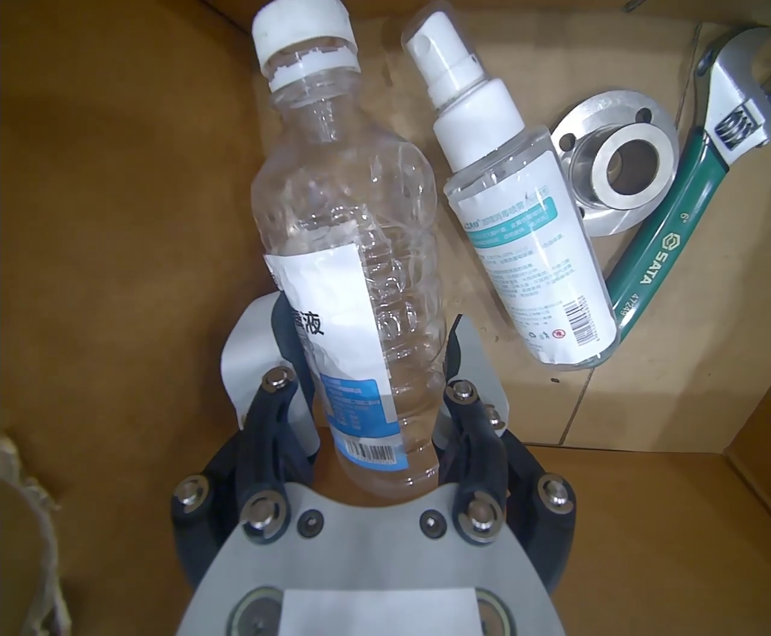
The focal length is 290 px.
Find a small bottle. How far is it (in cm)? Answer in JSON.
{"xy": [344, 197], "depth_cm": 8.5}
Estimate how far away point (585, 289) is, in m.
0.10
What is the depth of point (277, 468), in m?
0.07
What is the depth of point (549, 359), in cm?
12.0
